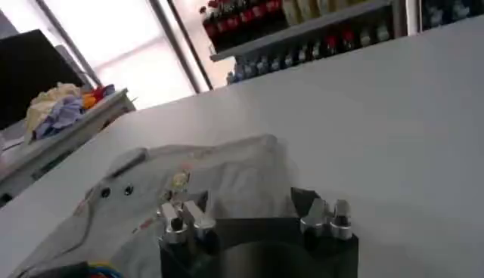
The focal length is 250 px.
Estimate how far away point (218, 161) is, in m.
0.303
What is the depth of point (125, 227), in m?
0.279
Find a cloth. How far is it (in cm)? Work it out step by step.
Location: (64, 115)
Endpoints: (34, 137), (81, 99)
Apparent size = sqrt((81 - 34)**2 + (137 - 99)**2) = 60 px
Actual size ~ 26.0 cm
Distance = focal length * actual size / apparent size = 250 * 26.0 / 60 = 108.3 cm
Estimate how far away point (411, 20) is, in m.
0.931
